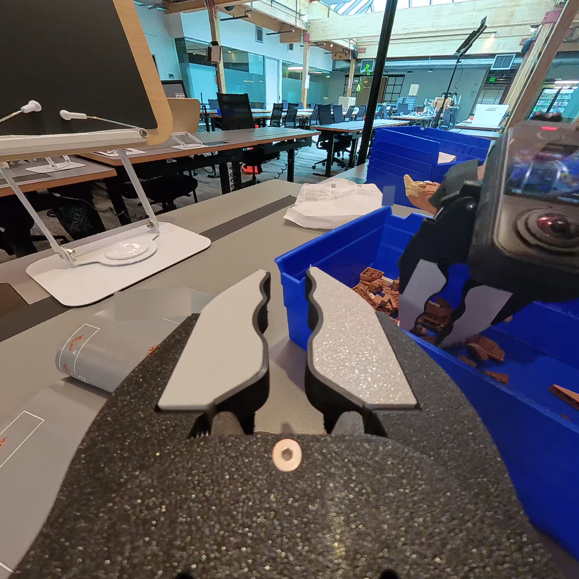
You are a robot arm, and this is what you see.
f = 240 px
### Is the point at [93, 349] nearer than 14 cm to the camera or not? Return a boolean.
false

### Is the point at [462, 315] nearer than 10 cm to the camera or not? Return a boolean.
false

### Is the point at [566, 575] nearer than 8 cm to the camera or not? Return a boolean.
false

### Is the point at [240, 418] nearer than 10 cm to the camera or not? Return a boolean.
true

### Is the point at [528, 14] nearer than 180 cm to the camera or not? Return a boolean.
false

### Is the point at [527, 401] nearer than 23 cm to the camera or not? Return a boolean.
true

